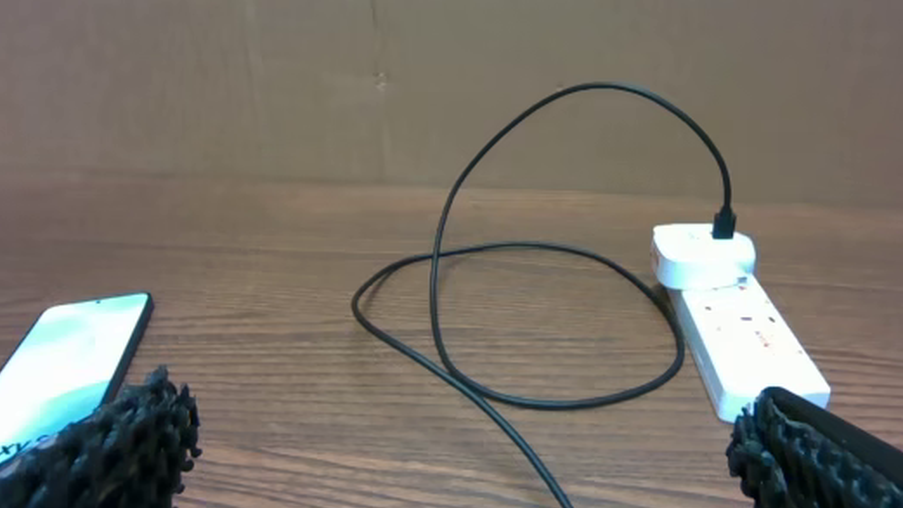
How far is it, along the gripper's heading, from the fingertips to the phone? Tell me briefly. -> 20.1 cm.
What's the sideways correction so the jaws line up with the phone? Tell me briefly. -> Estimate: 26.7 cm left.
